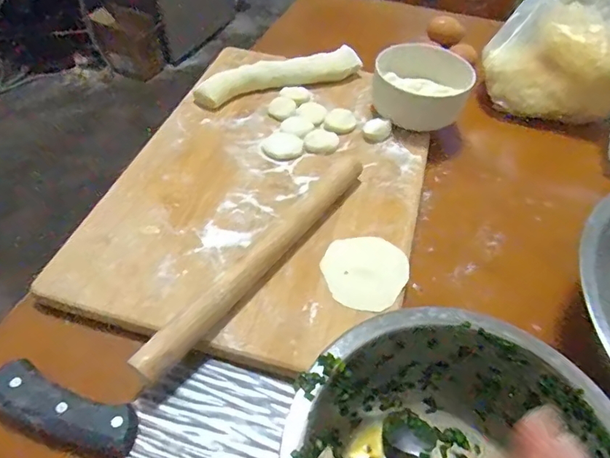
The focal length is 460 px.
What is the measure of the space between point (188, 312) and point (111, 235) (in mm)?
128

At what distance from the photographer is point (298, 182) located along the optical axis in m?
0.459

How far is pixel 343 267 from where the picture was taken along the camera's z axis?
394mm

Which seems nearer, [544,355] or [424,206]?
[544,355]

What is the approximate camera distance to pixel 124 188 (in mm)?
454

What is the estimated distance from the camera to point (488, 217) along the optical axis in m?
0.469

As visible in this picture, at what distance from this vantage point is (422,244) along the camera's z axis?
0.432 meters

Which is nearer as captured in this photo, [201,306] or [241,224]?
[201,306]

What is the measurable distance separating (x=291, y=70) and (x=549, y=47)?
0.960 feet

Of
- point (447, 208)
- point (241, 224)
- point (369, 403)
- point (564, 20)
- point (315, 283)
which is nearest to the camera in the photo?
point (369, 403)

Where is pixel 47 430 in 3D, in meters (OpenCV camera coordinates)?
(-0.169, 0.133, 0.303)

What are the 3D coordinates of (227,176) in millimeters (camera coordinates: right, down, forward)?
(-78, -53, 463)

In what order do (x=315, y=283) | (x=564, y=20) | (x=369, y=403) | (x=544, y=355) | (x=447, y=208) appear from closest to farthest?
(x=544, y=355)
(x=369, y=403)
(x=315, y=283)
(x=447, y=208)
(x=564, y=20)

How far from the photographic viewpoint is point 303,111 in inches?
20.70

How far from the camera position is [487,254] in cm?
43.7

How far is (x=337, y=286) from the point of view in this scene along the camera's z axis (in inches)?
15.04

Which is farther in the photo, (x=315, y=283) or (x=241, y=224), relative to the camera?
(x=241, y=224)

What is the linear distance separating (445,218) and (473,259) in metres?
0.053

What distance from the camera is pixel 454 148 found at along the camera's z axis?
0.520m

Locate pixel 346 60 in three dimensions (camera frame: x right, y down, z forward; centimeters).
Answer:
(5.1, -20.7, 56.5)

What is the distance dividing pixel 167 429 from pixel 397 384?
0.164 metres

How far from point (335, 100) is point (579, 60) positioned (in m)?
0.271

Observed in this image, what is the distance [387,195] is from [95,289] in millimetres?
275
